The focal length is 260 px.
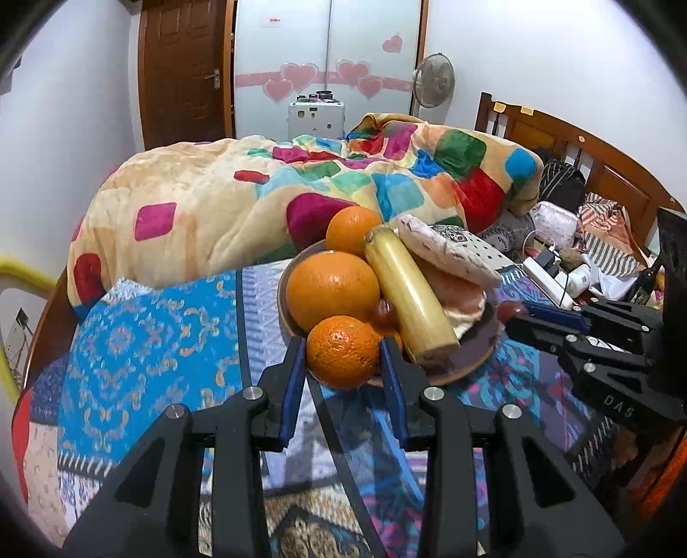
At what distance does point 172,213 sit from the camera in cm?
40.6

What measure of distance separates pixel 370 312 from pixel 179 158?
2.319 ft

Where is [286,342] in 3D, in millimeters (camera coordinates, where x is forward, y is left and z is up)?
(197, 45, -51)

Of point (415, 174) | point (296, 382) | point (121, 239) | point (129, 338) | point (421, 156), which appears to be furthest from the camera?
point (421, 156)

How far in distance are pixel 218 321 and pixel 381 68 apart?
7.251 ft

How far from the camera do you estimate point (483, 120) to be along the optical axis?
4.227 feet

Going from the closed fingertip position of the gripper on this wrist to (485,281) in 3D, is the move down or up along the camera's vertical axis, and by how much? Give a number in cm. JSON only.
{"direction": "up", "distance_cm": 3.1}

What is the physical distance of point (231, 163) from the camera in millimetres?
633

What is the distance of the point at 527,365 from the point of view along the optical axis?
0.586 ft

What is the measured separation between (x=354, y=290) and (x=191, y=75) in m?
2.640

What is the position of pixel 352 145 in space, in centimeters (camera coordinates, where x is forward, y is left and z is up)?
(96.2, -3.3, 52.2)

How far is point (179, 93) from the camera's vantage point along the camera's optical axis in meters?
1.594

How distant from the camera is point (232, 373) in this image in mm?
173

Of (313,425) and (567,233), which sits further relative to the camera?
(567,233)

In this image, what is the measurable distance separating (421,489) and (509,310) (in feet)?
0.418

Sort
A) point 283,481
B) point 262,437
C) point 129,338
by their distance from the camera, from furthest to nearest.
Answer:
1. point 129,338
2. point 283,481
3. point 262,437

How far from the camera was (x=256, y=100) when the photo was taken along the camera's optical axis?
1516 mm

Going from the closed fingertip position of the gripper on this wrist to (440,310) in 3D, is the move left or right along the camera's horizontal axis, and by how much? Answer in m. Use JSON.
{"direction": "right", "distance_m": 0.064}

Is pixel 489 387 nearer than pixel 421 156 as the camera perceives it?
Yes

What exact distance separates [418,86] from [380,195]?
1356mm

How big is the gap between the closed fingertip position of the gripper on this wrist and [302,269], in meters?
0.068

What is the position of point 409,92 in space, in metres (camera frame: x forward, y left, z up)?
(1.775, -0.550, 1.553)

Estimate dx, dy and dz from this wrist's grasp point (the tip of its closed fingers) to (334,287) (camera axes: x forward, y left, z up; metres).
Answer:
(0.035, 0.006, 0.028)

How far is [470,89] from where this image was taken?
4.284 ft

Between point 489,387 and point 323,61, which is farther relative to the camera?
point 323,61

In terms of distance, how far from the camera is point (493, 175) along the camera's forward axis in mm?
538

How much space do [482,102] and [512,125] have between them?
0.281m
